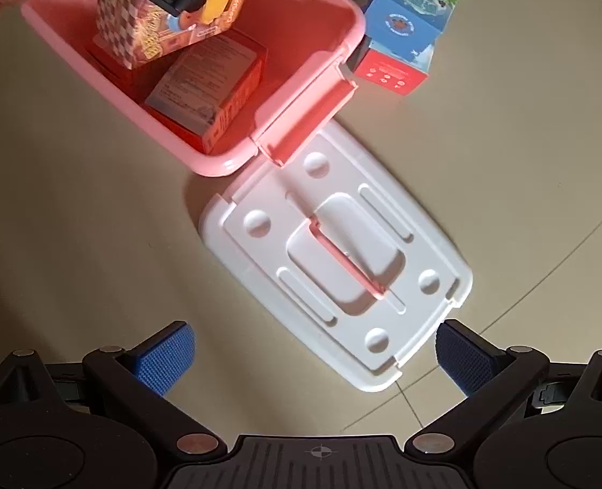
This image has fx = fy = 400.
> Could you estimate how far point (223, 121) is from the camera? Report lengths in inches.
14.0 inches
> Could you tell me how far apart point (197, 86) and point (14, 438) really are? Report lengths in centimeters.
34.1 centimeters
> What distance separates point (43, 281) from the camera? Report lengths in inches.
15.1 inches
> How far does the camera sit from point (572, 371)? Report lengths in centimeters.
8.0 centimeters
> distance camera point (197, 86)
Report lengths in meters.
0.338 meters
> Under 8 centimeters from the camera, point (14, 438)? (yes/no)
yes
